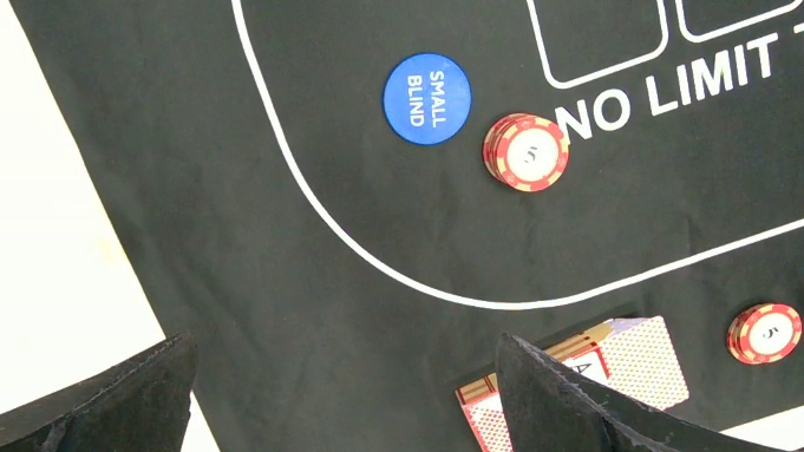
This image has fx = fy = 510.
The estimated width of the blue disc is 4.8 centimeters.
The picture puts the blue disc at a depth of 27.8 centimeters.
